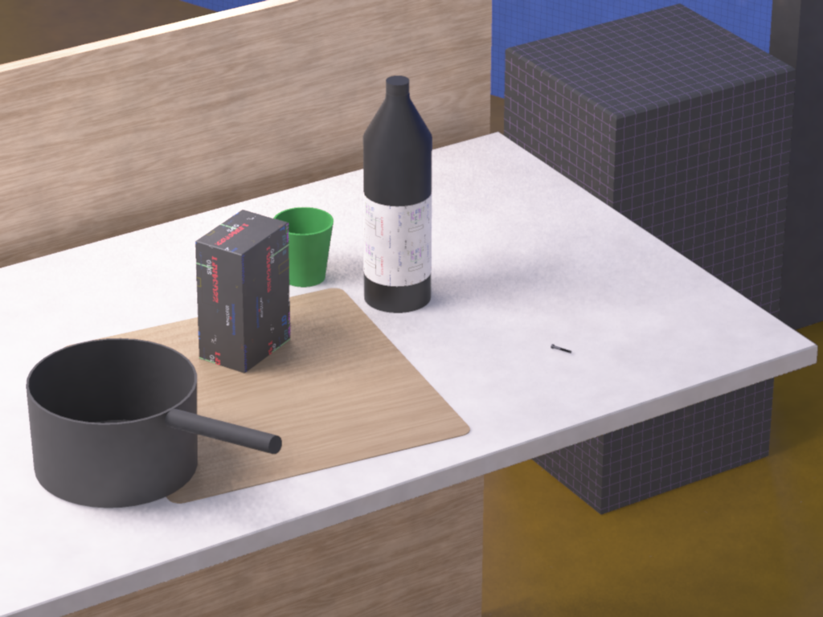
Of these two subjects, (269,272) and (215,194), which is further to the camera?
(215,194)

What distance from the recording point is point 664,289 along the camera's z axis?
3988 mm

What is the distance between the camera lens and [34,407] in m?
3.506

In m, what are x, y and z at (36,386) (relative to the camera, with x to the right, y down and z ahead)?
(-0.442, 0.092, 3.583)

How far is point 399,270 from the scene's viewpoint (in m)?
3.900

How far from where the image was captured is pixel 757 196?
502.0 centimetres

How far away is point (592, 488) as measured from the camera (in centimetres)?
513.7

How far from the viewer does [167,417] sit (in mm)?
3485

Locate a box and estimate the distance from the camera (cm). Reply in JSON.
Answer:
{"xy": [243, 290], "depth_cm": 373.2}

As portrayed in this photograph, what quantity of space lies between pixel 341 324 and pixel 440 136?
582 mm

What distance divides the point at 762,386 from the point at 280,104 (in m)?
1.339

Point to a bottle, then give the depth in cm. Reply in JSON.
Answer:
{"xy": [397, 204], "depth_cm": 385.3}

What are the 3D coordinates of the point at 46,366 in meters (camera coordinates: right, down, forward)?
(-0.433, 0.069, 3.597)

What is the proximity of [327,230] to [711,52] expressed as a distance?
1.243 m

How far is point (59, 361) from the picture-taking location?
11.857 feet

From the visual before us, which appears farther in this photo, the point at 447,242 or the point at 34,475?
the point at 447,242

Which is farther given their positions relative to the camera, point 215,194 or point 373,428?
point 215,194

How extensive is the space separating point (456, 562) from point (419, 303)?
0.943m

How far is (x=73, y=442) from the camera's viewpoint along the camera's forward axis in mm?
3481
